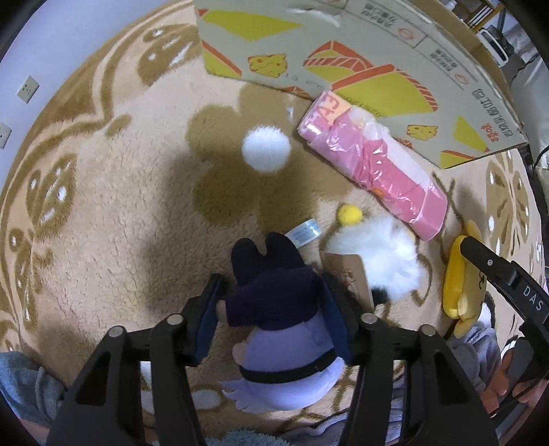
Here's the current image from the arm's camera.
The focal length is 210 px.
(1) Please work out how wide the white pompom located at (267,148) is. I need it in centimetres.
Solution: roughly 3.4 cm
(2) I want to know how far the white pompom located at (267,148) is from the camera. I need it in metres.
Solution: Close to 0.134 m.
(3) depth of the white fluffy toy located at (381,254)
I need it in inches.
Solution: 4.0 in, roughly.
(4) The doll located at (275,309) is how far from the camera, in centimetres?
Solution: The depth is 8.8 cm.
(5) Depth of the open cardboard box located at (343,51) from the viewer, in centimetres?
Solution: It's about 8.5 cm away.
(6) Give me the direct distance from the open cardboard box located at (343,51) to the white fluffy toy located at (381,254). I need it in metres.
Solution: Straight line: 0.116 m.
